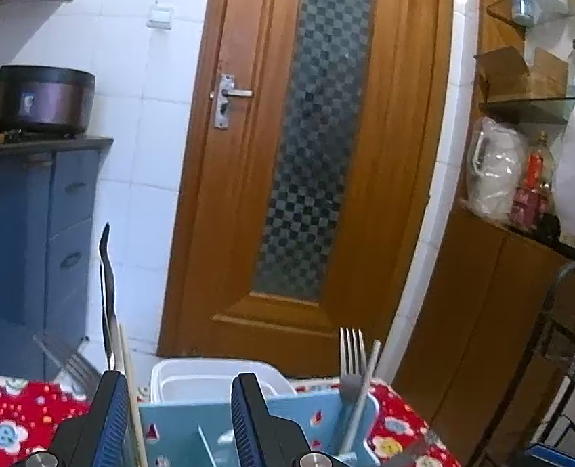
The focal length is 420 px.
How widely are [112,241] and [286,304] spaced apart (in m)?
0.66

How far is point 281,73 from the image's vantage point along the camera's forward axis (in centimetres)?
131.3

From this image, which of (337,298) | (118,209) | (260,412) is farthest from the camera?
(337,298)

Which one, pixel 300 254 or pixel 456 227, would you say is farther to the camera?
pixel 300 254

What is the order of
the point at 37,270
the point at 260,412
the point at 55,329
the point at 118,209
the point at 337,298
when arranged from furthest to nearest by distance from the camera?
the point at 337,298, the point at 118,209, the point at 55,329, the point at 37,270, the point at 260,412

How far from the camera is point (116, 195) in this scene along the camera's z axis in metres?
1.35

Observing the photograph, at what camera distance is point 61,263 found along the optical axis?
1094 mm

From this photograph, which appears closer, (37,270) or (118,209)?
(37,270)

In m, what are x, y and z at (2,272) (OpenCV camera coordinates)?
(-0.600, 0.074, 0.738)

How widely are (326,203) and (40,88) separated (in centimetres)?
97.2

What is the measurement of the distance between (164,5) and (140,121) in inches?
16.60

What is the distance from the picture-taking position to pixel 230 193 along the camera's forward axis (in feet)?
4.51

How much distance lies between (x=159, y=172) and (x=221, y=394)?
1.10 m

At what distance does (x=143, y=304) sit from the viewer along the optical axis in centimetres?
145.7

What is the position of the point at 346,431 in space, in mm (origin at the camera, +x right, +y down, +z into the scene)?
(50, 145, 288)

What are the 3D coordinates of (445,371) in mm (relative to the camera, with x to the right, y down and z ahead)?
(499, 392, 1160)

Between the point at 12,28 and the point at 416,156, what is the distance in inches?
59.90

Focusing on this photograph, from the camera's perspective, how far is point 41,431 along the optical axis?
1.028 ft

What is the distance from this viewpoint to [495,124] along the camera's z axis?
1.17 meters

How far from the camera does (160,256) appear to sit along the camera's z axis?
4.673 feet

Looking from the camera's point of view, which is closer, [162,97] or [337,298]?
[162,97]

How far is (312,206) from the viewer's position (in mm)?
1435

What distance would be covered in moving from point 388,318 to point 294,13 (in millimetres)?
1129
